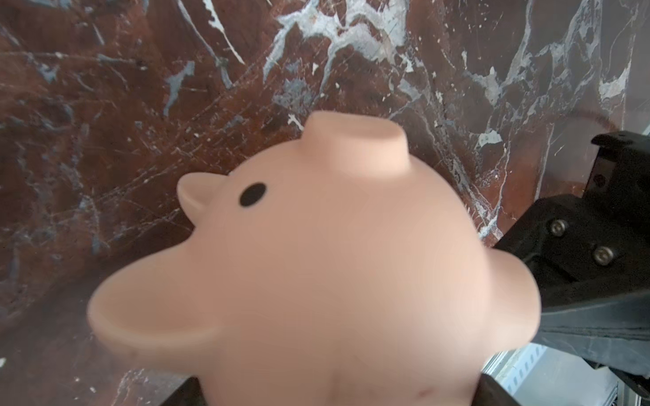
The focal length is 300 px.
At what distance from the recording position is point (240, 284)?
2.59 inches

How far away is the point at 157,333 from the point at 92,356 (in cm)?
9.1

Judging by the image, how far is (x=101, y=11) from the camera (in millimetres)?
107

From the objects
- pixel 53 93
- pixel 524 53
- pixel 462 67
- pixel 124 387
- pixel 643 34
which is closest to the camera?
pixel 53 93

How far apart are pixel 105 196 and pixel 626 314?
19.4cm

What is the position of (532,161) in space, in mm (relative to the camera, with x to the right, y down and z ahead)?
(178, -33, 249)

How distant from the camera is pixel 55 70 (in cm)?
10.4

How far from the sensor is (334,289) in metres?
0.062

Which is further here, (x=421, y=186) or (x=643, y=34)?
(x=643, y=34)

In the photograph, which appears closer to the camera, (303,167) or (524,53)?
(303,167)

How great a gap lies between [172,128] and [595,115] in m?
0.366

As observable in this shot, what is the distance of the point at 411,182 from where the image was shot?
0.246 feet

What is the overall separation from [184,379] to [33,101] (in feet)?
0.395

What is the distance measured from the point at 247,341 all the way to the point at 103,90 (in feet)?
0.329

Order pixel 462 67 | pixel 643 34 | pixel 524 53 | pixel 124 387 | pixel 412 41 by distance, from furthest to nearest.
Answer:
pixel 643 34 → pixel 524 53 → pixel 462 67 → pixel 412 41 → pixel 124 387

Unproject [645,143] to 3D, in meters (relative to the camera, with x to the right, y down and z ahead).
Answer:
(0.135, -0.023, 0.121)

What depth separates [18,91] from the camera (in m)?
0.101

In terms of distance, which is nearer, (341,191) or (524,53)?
(341,191)

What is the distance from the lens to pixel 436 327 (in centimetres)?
6.5

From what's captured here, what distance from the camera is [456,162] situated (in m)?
0.204

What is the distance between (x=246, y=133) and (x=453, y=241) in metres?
0.099

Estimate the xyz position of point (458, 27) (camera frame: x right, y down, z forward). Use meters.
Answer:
(0.081, -0.098, 0.181)

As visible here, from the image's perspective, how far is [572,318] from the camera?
103 millimetres
